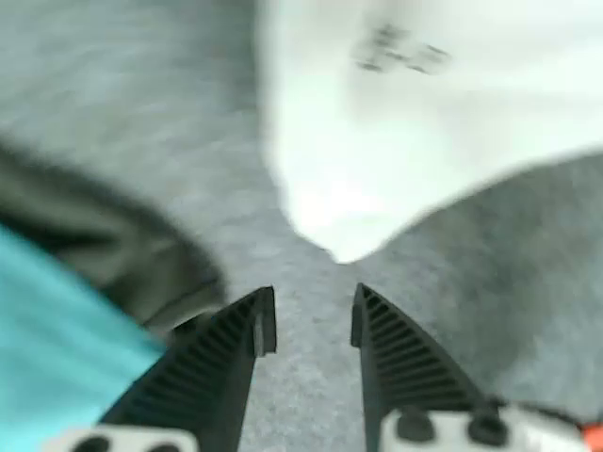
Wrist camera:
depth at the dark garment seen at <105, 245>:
17.5 centimeters
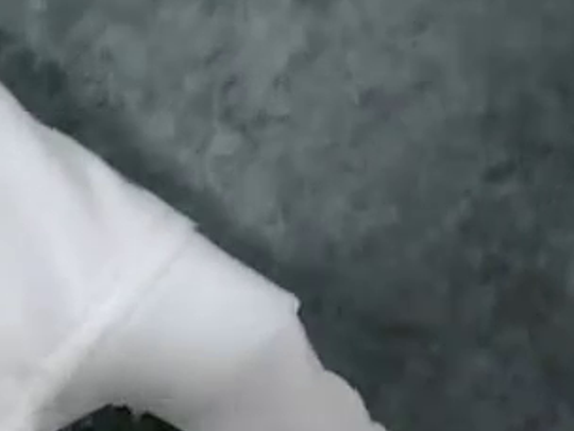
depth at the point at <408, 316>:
13.2 centimeters
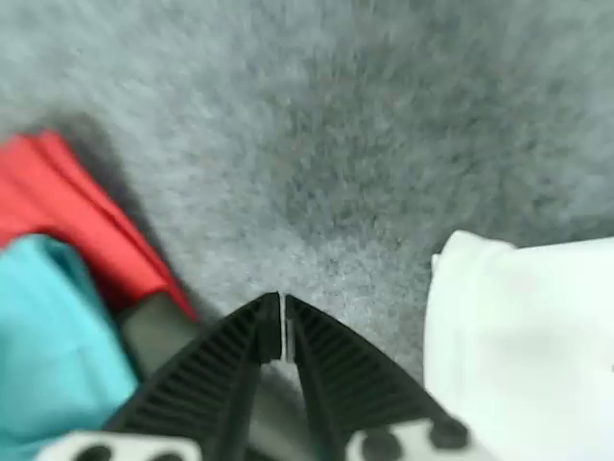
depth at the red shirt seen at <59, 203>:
13.5 centimeters
